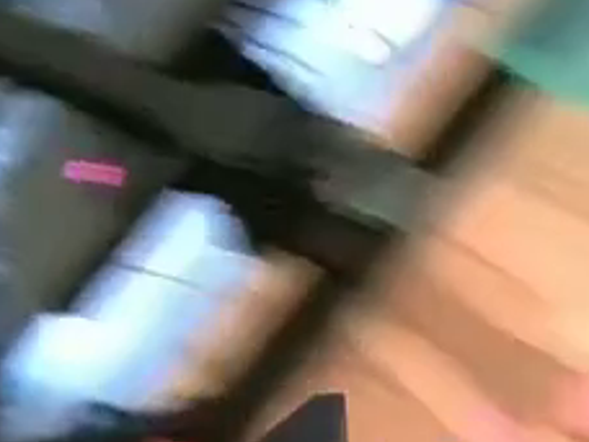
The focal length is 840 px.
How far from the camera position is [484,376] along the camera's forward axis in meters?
0.495

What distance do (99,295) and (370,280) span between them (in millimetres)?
460

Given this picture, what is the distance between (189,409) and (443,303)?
8.01 inches

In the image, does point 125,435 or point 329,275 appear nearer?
point 125,435

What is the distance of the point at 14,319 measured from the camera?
104.2cm

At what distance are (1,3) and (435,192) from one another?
12.21 inches

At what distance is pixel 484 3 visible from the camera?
760 millimetres

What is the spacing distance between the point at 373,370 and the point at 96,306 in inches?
21.41

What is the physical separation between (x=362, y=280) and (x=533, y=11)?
0.238 m

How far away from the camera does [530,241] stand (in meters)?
0.531

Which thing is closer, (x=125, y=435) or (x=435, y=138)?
(x=125, y=435)

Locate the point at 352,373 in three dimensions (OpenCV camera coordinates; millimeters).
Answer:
(43, 110, 599)

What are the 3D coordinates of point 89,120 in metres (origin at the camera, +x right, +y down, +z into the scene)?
(-0.126, -0.062, 0.571)

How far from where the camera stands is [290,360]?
64.5 cm

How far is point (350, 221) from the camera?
63.9 cm

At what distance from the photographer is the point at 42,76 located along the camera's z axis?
1.813ft

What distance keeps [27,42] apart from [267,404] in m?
0.298

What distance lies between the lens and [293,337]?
662 millimetres

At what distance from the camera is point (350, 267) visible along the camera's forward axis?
676mm

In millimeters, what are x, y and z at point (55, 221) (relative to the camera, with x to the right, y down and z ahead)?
(-294, 3, 1136)
